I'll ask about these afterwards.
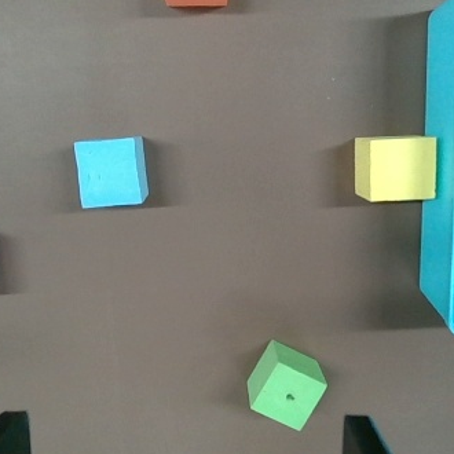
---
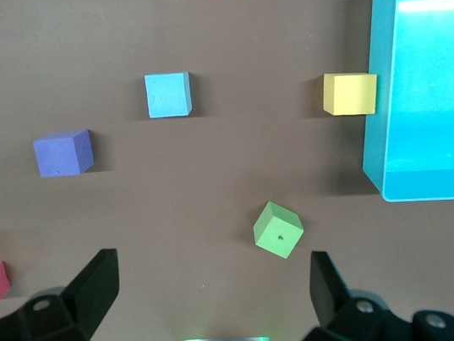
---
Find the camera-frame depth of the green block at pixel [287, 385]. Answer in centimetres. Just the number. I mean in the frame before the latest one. 55.1
